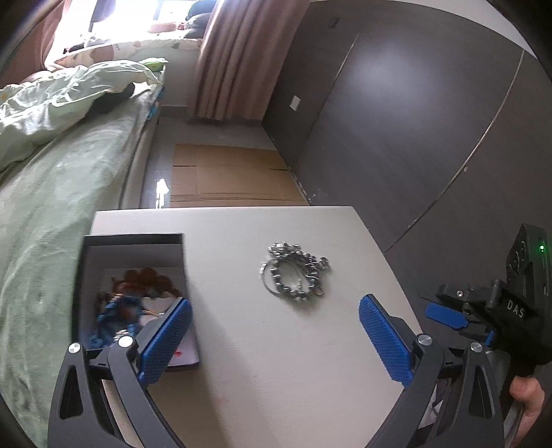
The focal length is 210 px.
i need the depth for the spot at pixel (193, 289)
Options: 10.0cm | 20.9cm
20.9cm

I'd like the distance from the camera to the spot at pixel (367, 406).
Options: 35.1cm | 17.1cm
17.1cm

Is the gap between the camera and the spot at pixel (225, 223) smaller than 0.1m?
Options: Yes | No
No

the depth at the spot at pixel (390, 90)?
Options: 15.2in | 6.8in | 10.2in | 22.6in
22.6in

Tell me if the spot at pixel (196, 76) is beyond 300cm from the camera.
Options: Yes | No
No

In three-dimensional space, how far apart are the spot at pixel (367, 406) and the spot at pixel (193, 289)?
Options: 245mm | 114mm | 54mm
245mm

